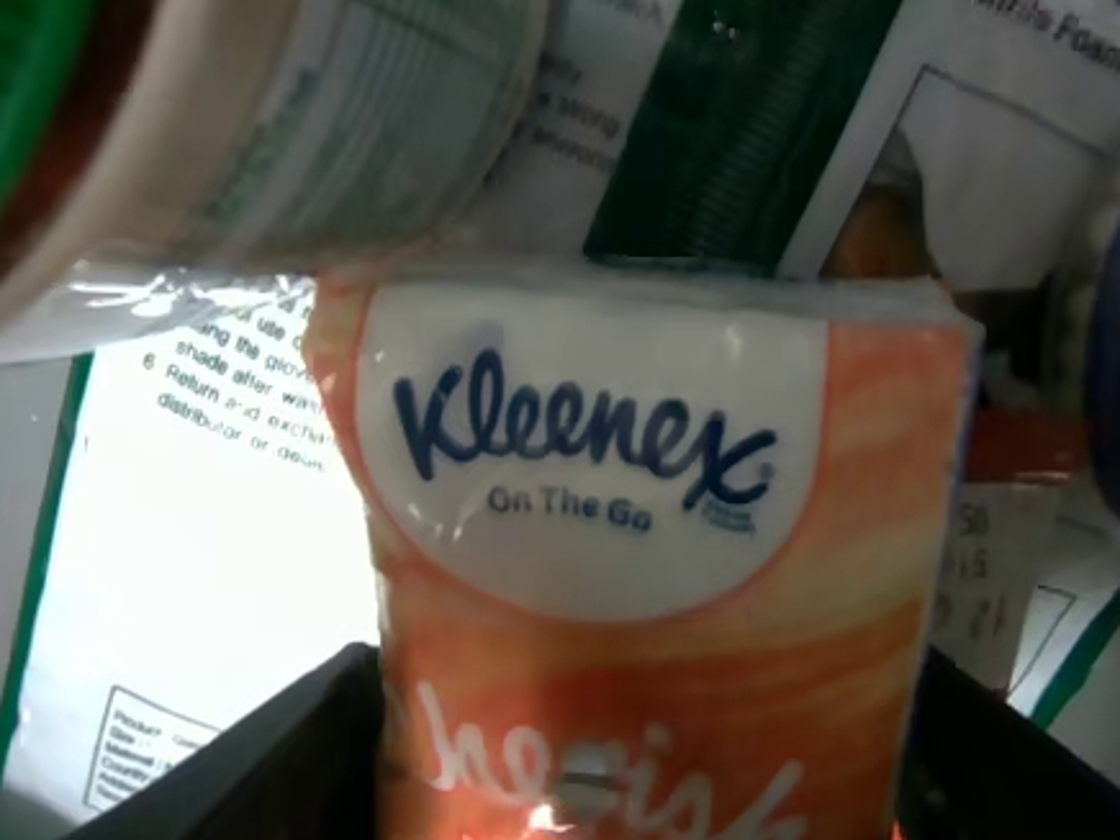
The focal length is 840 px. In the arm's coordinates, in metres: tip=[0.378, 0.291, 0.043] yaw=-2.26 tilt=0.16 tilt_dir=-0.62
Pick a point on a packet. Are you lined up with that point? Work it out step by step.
Packet: at (653, 450)
Going straight down, the gripper lands at: (623, 686)
Offset right in the picture ~ 0.002 m
Offset up in the picture ~ 0.037 m
Picture right, in the arm's axes = (cos(yaw), sin(yaw)) = (cos(-2.26), sin(-2.26)) = (-0.636, -0.772)
Picture up, in the arm's axes = (-sin(yaw), cos(yaw)) = (0.772, -0.636)
Move = offset right * picture right + offset up * picture up = 0.002 * (-0.636, -0.772) + 0.037 * (0.772, -0.636) = (0.027, -0.025) m
New position = tip + move = (0.378, 0.291) + (0.027, -0.025) = (0.405, 0.266) m
Length of the move = sqrt(0.027**2 + (-0.025)**2) = 0.037 m
Lined up (within 0.02 m)? 0.037 >= 0.02, so no
